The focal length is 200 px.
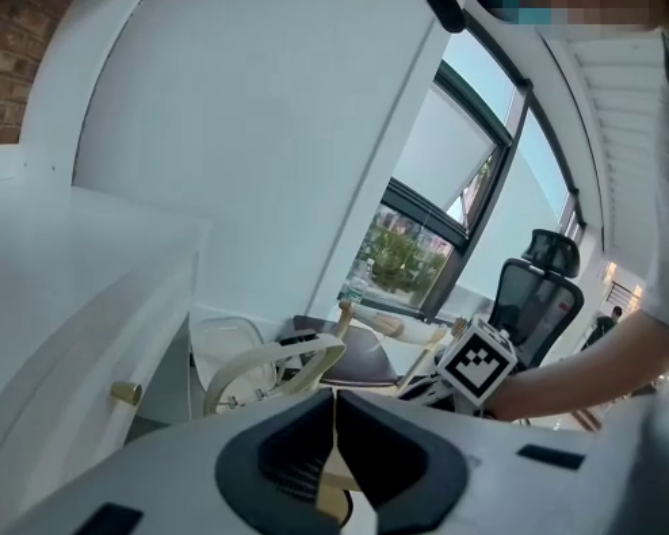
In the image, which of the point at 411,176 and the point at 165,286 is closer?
the point at 165,286

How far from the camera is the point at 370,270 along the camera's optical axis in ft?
3.374

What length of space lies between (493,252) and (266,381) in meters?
1.877

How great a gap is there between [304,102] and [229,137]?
0.270 meters

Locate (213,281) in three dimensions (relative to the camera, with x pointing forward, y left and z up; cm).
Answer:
(70.6, 45.5, -4.4)

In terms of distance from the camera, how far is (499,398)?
173mm

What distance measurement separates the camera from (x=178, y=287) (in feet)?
0.847

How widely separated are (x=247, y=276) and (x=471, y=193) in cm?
157.6

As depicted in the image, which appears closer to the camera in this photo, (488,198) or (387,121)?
(387,121)

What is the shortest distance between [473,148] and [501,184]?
13.51 inches

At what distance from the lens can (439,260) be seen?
138.9 cm

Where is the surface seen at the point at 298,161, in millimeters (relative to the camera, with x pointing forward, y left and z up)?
(664, 120, 362)

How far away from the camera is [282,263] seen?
764 mm

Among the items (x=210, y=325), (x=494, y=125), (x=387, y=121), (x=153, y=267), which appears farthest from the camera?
(x=494, y=125)

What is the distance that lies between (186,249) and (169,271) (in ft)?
0.172

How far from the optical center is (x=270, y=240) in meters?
0.724

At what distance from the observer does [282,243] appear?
73.8 centimetres

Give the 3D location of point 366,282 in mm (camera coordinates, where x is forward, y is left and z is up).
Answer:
(1013, -159, -73)

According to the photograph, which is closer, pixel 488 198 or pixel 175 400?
pixel 175 400

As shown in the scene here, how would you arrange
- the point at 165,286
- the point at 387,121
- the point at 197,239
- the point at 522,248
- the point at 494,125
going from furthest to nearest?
the point at 522,248, the point at 494,125, the point at 387,121, the point at 197,239, the point at 165,286

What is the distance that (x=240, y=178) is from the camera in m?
0.628

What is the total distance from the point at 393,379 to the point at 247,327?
0.516 metres

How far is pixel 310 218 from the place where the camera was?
74.0 centimetres
